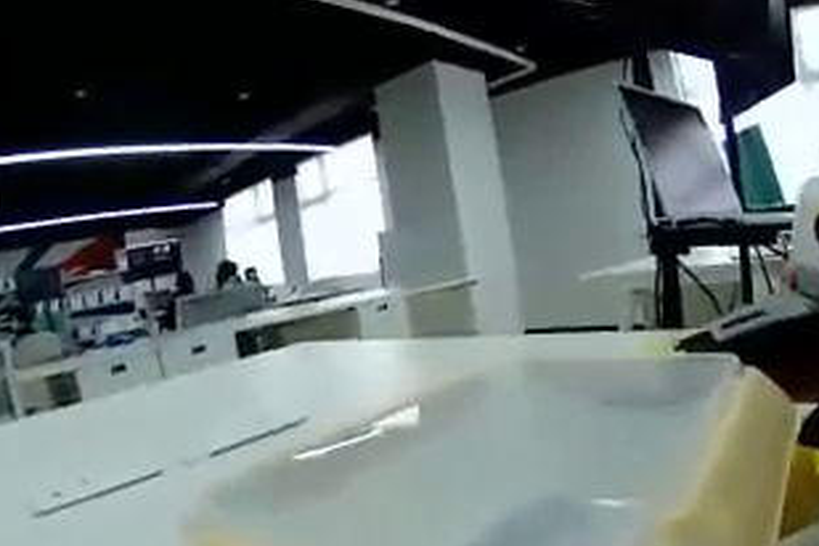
If the image is split into two equal columns numbered 0 and 1 from the right, which holds the monitor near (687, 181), column 0 or column 1?
=> Column 0
If someone denied that the monitor is nearer the camera than the white pillar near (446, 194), would they be wrong or right?
=> Wrong
If the arm was aimed at the monitor but stopped at the white pillar, on which side of its target did it miss, left or right?
=> Left
If a radar at the camera scanned the scene, which of the white pillar or the monitor would give the longer echo delay?
=> The white pillar
